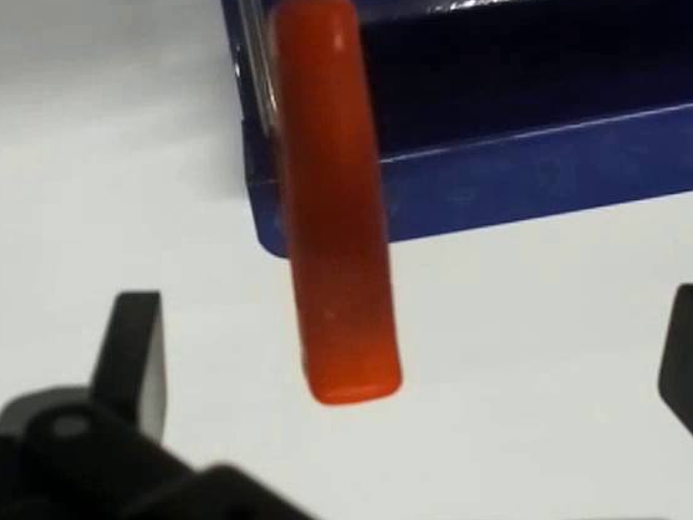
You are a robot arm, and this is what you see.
distance camera point x=399, y=468
Answer:
0.351 metres.
what is distance of point x=74, y=214 to the camera
Answer:
0.305 metres.
depth from camera for point x=14, y=44
Answer:
0.283 metres.
Distance of point x=83, y=174 from the lens?
Answer:
0.300 metres.
